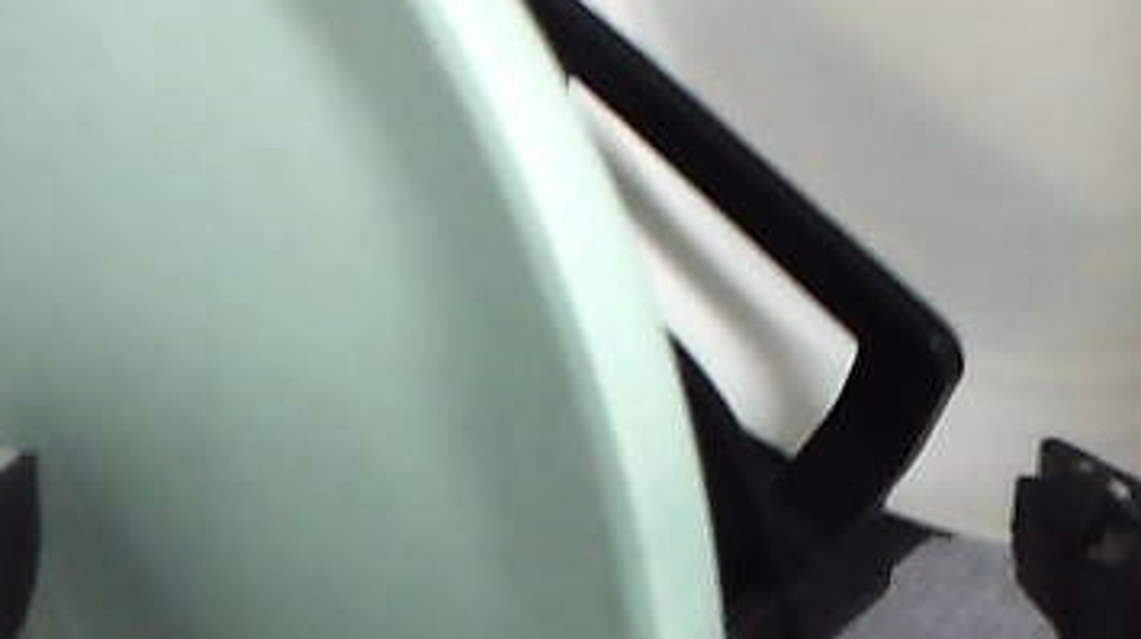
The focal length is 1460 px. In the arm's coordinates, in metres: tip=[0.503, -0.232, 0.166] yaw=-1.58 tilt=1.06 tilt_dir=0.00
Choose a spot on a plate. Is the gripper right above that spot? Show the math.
Plate: pixel (194, 361)
Going straight down, the gripper lands at: (536, 495)
Offset right in the picture: about -0.046 m
Offset up in the picture: about 0.045 m
Picture right, in the arm's axes = (cos(yaw), sin(yaw)) = (cos(-1.58), sin(-1.58)) = (-0.009, -1.000)
Picture up, in the arm's axes = (-sin(yaw), cos(yaw)) = (1.000, -0.009)
Move = offset right * picture right + offset up * picture up = -0.046 * (-0.009, -1.000) + 0.045 * (1.000, -0.009) = (0.045, 0.046) m
New position = tip + move = (0.503, -0.232) + (0.045, 0.046) = (0.548, -0.186) m
Distance to move = sqrt(0.045^2 + 0.046^2) = 0.064 m
Lined up (within 0.02 m)? 0.064 >= 0.02, so no
